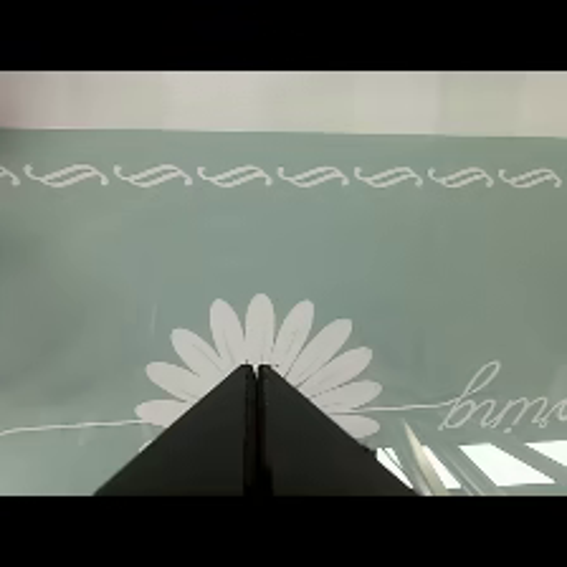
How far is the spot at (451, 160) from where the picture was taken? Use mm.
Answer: 277 millimetres.
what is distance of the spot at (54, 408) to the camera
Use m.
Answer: 0.276 metres.
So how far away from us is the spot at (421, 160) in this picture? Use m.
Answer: 0.274 metres.
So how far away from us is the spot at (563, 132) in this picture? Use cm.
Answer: 28.3 centimetres.
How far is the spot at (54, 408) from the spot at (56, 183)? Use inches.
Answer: 4.0 inches.
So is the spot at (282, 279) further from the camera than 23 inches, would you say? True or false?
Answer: False.
